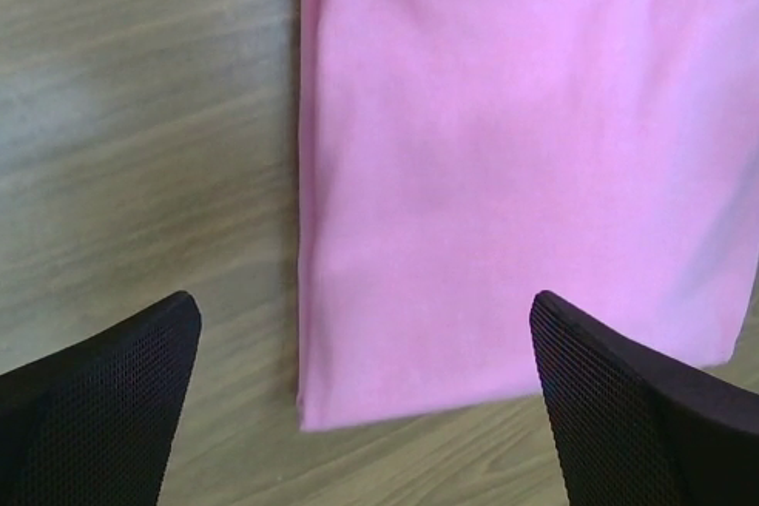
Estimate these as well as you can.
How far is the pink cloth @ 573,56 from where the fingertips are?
0.128 metres
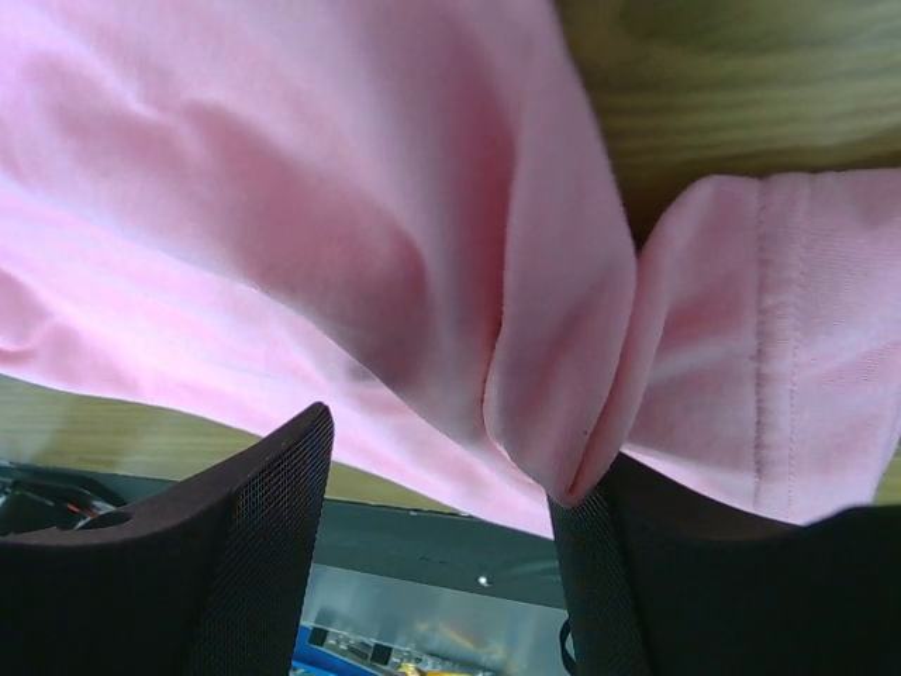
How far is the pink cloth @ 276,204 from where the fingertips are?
0.067 metres
